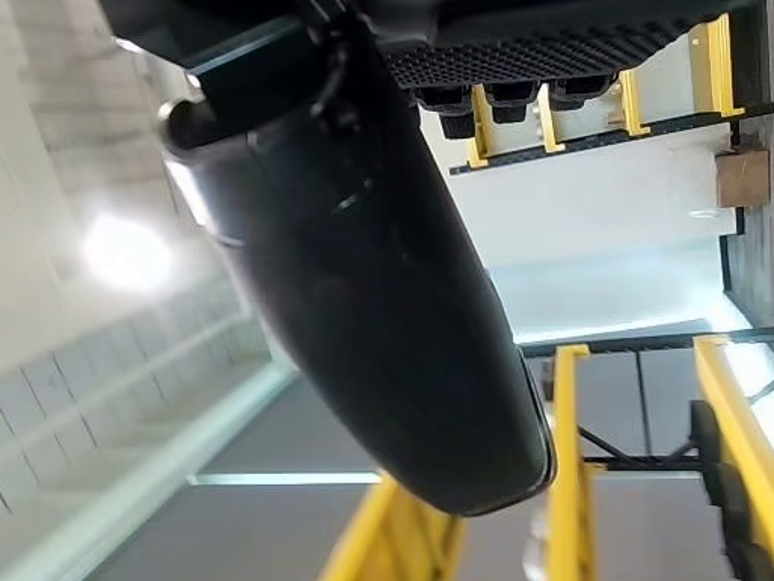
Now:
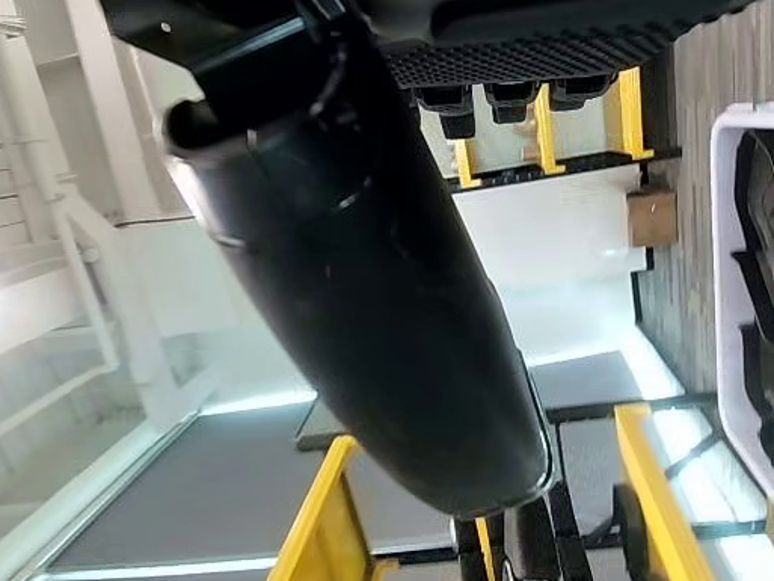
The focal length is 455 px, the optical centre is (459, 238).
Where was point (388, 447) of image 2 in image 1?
on the gripper
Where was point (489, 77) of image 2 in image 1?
on the gripper
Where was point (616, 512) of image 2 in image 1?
[693, 429]
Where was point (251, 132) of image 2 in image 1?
on the gripper
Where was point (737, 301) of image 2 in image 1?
out of view
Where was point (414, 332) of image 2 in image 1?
on the gripper
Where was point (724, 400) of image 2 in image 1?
out of view
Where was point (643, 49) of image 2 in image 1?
on the gripper
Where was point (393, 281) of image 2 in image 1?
on the gripper
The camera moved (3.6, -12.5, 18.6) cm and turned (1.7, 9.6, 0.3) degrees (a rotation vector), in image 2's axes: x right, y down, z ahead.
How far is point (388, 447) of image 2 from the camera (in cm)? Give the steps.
Match in image 1: it moves with the camera, so can't triangulate
Depth ~ 8.3 cm
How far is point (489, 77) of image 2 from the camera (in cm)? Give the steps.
Match in image 1: it moves with the camera, so can't triangulate
Depth ~ 8.5 cm
